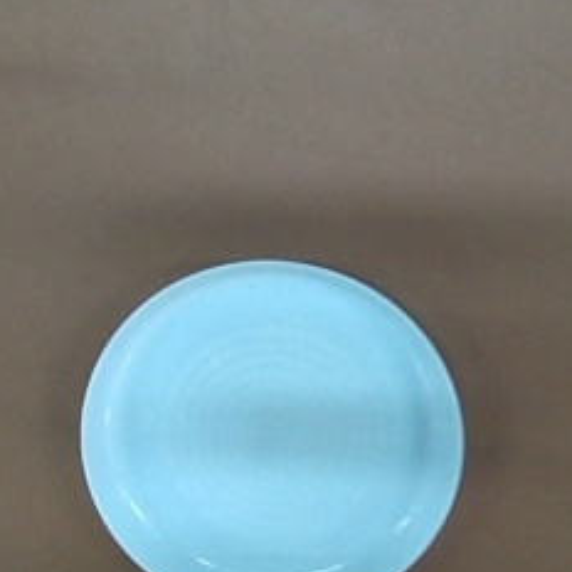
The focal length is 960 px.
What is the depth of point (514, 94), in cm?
42.7
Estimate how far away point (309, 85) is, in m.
0.431
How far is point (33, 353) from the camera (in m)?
0.475
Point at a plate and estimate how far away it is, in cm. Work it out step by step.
Position in the image: (274, 422)
Edge pixels: (82, 440), (462, 440)
Apparent size = 462 − 82 = 380 px
Real size ≈ 18.5 cm
Depth = focal length × real size / apparent size = 960 × 18.5 / 380 = 46.7 cm
